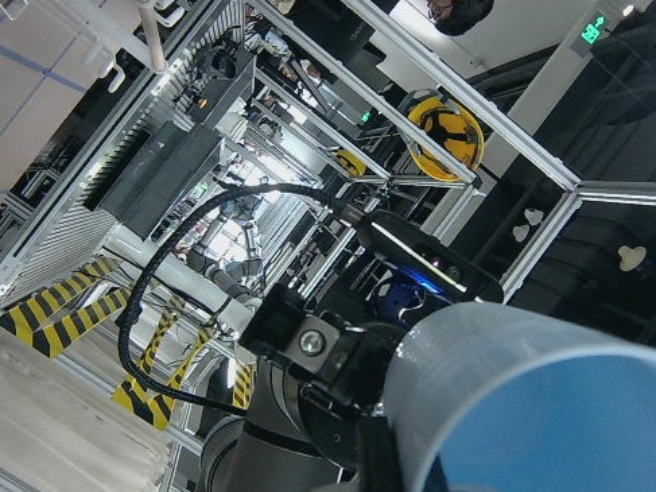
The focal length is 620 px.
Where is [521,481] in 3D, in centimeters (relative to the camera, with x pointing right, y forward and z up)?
(5.8, 18.7, -7.0)

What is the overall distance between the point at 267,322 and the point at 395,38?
3.565 ft

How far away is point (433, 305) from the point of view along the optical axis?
335 mm

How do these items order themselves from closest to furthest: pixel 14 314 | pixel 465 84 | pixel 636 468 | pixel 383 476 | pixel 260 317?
pixel 383 476, pixel 636 468, pixel 260 317, pixel 465 84, pixel 14 314

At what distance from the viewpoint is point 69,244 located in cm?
216.7

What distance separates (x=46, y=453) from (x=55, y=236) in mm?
1117

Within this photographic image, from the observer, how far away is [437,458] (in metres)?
0.14

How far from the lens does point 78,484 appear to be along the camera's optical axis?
98.88 inches

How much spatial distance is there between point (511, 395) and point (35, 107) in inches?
40.29

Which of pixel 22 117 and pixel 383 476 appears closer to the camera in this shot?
pixel 383 476

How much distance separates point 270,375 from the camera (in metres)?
0.42

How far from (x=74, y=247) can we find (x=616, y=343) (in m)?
2.37

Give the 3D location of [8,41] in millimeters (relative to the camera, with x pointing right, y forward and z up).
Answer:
(-397, 780, 255)

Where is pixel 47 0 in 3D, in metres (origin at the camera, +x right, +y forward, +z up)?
(-0.349, 0.778, 0.305)

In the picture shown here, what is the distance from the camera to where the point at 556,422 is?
0.600 feet

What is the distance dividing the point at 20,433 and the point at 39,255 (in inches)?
40.77

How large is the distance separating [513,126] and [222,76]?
1235 mm

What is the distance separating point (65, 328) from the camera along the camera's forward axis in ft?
6.50

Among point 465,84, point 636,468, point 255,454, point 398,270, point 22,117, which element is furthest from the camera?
point 465,84

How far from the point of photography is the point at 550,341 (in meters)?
0.13

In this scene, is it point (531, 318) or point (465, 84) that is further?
point (465, 84)

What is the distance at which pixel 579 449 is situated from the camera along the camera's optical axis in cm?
17.4

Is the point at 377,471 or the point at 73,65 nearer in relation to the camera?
the point at 377,471
